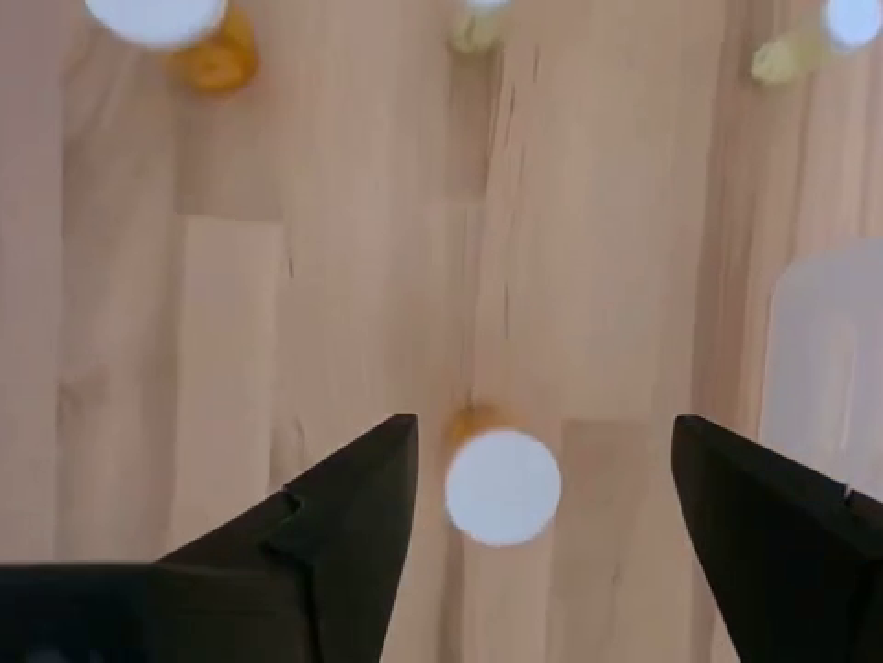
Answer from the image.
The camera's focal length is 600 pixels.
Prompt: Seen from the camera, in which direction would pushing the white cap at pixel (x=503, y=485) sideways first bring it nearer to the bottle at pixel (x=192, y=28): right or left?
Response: left

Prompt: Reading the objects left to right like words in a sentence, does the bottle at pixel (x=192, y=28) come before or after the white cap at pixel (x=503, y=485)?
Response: before

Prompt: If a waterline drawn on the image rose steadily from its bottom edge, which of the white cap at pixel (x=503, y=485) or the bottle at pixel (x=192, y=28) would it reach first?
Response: the white cap

